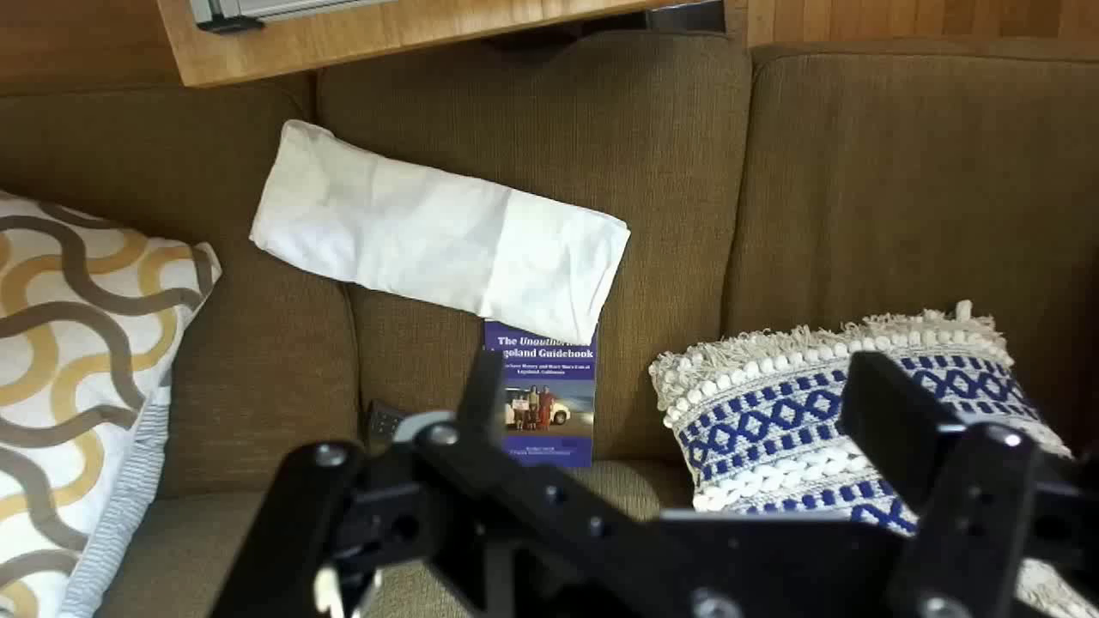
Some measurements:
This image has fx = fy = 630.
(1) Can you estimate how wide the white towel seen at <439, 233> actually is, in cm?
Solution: 17.9 centimetres
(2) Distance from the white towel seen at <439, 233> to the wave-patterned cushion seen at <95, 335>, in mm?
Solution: 406 millimetres
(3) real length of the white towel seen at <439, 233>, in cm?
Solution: 45.5 centimetres
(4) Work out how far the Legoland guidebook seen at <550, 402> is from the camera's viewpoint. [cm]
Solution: 89.5 centimetres
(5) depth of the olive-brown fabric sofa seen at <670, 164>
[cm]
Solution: 78.6 centimetres
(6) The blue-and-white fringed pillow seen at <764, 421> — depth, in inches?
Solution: 30.0 inches
